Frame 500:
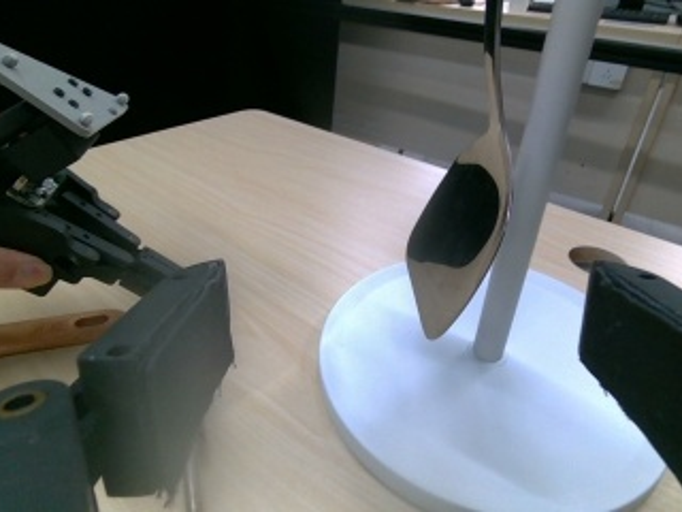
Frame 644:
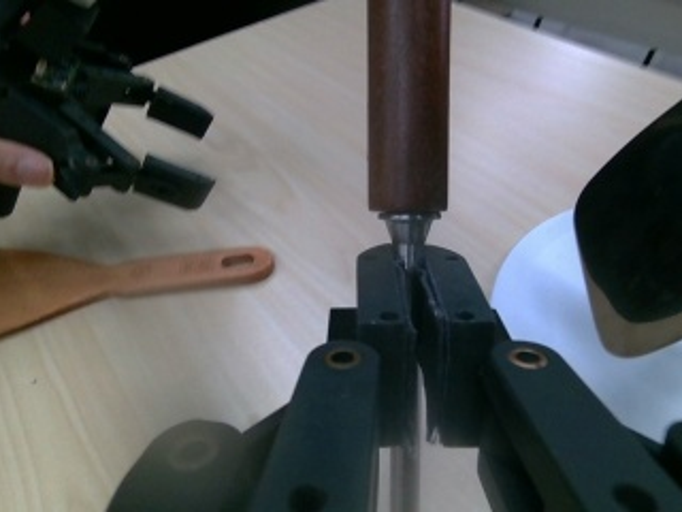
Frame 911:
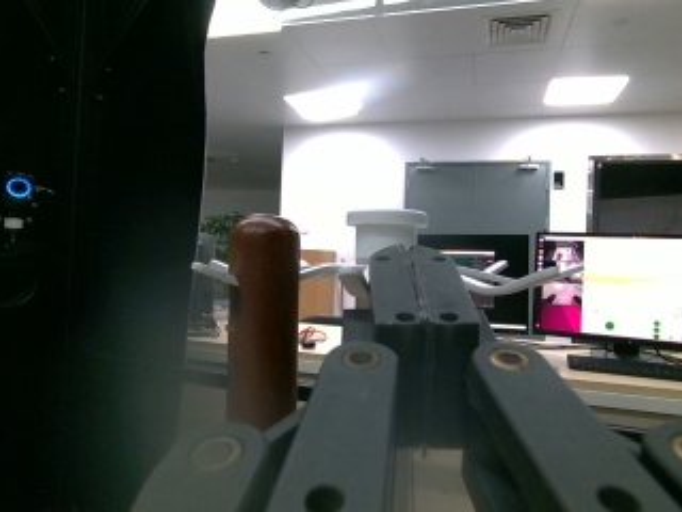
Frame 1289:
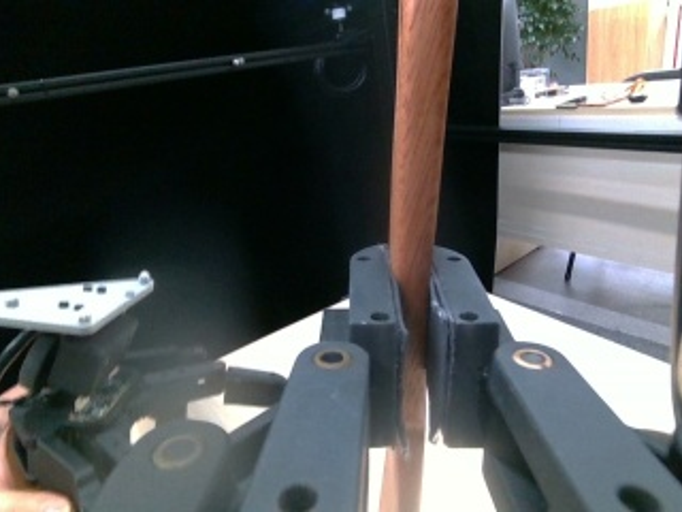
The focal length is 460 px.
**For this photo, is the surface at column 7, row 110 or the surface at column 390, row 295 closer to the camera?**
the surface at column 390, row 295

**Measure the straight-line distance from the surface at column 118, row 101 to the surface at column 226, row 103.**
11.0 inches

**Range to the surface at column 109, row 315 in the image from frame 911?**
52.8 inches

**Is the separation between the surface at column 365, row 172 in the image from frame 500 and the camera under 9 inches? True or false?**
false

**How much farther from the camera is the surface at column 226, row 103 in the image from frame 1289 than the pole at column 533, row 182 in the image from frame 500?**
43.0 inches

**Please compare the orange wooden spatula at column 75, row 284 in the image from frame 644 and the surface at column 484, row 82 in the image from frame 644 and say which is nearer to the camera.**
the orange wooden spatula at column 75, row 284 in the image from frame 644

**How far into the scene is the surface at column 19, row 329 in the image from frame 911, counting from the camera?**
52.5 inches

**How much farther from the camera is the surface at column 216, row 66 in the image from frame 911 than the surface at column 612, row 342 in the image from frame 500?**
147.1 inches

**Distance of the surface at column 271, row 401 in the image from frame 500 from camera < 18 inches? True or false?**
true

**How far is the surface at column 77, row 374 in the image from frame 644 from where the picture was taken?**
9.7 inches

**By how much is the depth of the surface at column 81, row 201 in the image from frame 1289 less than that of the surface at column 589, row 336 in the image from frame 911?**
12.4 inches

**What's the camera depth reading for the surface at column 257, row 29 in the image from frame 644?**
20.6 inches

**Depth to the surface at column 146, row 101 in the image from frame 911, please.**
53.0 inches

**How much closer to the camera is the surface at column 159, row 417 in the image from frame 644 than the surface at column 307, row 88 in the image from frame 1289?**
47.9 inches

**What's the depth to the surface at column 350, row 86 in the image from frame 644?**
16.7 inches

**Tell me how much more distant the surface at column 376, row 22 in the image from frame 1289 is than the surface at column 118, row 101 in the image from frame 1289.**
9.3 inches

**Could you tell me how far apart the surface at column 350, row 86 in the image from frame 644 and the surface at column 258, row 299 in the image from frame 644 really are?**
9.6 inches

